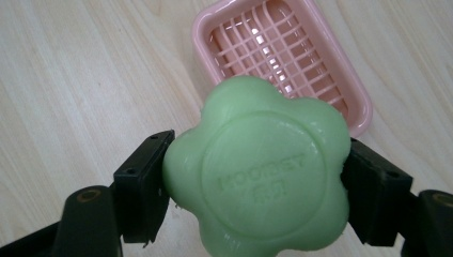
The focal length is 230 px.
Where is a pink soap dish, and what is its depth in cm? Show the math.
Location: (266, 40)
Opposite edges: (196, 17), (358, 78)
Apparent size = √((358 - 196)² + (78 - 17)²) = 173 px
True size ≈ 11.3 cm
Distance from the camera = focal length × true size / apparent size = 230 × 11.3 / 173 = 15.0 cm
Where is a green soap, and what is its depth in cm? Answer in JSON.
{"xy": [253, 164], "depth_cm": 6.8}
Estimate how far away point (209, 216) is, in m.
0.072
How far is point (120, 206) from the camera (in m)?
0.067
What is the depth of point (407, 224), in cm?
6.4
